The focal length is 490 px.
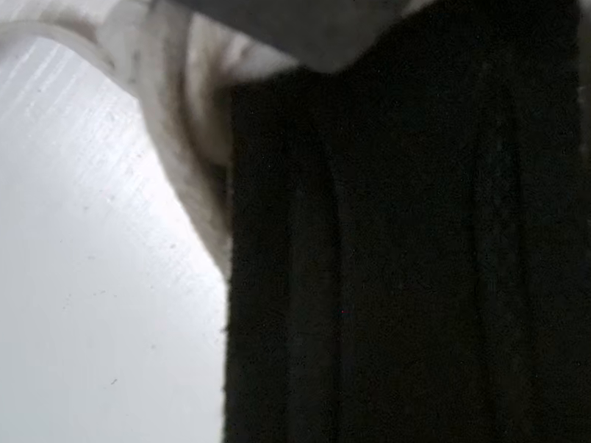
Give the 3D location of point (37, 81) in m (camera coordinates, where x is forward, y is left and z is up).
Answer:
(0.177, 0.081, 0.040)

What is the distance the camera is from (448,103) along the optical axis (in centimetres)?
7.4

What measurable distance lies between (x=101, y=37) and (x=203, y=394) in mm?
116

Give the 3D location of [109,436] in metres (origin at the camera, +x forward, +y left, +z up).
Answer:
(0.198, 0.072, -0.080)

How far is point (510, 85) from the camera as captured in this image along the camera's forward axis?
0.07 metres

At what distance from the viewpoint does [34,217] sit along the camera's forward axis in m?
0.19

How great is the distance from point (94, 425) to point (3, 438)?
0.04 metres

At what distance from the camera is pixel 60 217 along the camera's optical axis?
0.607ft

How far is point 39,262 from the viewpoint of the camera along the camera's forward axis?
0.19m

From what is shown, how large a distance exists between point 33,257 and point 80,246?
0.75 inches

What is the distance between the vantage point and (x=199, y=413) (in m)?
0.19

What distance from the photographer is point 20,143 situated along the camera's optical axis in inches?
7.20

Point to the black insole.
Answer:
(413, 344)

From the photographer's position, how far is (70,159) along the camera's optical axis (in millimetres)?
180
